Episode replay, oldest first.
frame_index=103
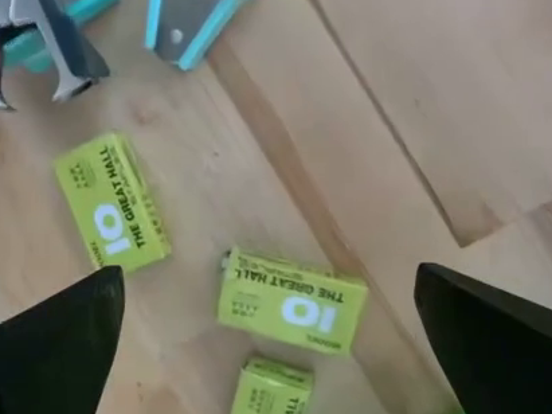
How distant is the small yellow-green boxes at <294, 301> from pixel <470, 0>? About 12.2cm.
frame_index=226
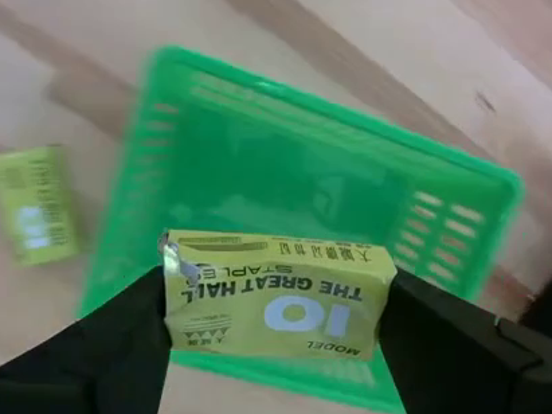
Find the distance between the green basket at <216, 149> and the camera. About 20.8cm.
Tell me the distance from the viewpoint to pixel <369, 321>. About 9.9cm.
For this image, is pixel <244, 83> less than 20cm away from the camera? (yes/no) Yes.
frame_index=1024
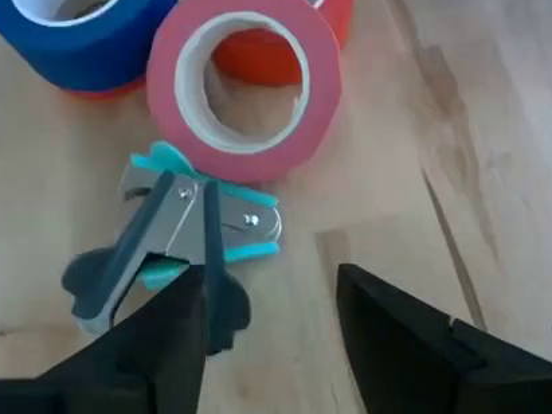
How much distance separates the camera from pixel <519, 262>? About 15.5cm.
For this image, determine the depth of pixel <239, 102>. About 17.5cm.
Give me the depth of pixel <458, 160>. About 16.6cm.
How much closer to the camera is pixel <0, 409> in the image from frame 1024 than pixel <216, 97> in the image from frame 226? 16.7cm.
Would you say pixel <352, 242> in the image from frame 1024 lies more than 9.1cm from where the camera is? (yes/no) Yes.
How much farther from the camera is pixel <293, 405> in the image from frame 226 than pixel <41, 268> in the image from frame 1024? 9.2cm.
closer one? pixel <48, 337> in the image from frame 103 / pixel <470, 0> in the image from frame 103 Pixel <48, 337> in the image from frame 103.
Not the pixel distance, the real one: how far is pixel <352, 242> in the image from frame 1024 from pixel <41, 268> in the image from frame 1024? About 11.6cm.
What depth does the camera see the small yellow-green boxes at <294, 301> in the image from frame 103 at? About 16.2cm.
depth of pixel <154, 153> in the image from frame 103 About 17.3cm.
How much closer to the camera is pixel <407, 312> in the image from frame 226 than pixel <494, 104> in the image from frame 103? 7.1cm.
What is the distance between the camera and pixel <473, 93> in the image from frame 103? About 16.1cm.
